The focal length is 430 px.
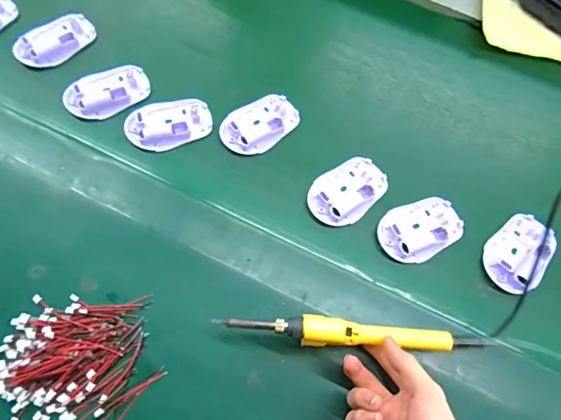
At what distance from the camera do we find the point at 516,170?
51.4 cm

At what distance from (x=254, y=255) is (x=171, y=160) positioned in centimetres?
14.4

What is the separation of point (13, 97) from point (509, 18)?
62.9cm

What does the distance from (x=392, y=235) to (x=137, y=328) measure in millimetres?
276

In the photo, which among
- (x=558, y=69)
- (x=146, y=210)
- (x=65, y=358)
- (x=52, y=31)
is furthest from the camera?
(x=558, y=69)

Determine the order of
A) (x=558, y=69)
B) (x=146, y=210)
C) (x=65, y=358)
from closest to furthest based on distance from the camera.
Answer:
(x=65, y=358) < (x=146, y=210) < (x=558, y=69)

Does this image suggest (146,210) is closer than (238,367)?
No

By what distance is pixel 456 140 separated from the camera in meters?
0.521

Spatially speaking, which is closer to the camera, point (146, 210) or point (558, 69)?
point (146, 210)

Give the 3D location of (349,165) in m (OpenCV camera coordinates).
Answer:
(0.079, -0.051, 0.492)

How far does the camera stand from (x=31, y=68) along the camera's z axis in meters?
0.493

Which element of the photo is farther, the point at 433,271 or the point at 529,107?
the point at 529,107

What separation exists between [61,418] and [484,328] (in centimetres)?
40.2

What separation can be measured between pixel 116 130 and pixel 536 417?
1.696ft

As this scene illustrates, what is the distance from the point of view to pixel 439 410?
0.329m

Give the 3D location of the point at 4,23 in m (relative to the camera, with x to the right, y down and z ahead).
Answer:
(-0.341, -0.231, 0.511)

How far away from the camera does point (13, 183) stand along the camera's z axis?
44.2cm

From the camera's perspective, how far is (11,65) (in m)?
0.493

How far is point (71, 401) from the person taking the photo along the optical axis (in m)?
0.376

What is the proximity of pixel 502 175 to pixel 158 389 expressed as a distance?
44.0cm

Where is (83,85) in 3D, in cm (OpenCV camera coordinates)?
(-22.8, -14.5, 48.3)

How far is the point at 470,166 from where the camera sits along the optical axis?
51.1 centimetres

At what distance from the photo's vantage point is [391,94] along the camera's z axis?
0.533m
